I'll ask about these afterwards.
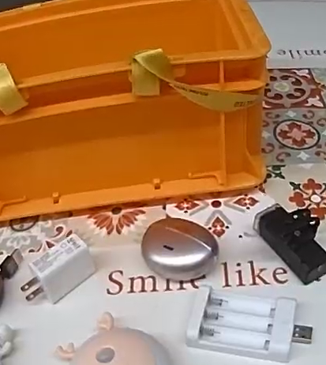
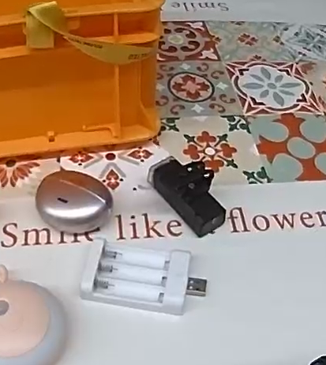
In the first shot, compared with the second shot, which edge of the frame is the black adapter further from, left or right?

Left.

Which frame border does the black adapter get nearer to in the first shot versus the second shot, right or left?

Right.

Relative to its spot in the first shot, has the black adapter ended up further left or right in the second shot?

Left.

